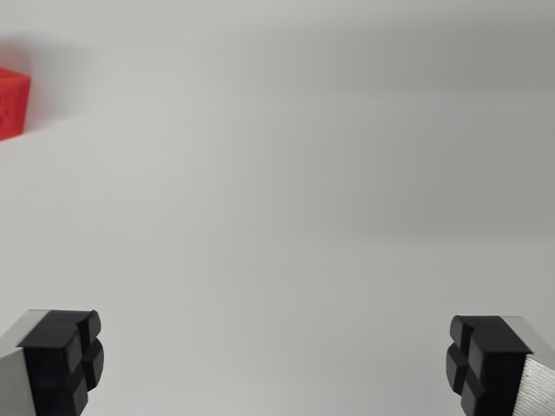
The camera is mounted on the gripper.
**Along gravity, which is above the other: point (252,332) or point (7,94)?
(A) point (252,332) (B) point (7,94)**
(B)

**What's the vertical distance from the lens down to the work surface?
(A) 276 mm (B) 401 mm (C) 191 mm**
(B)

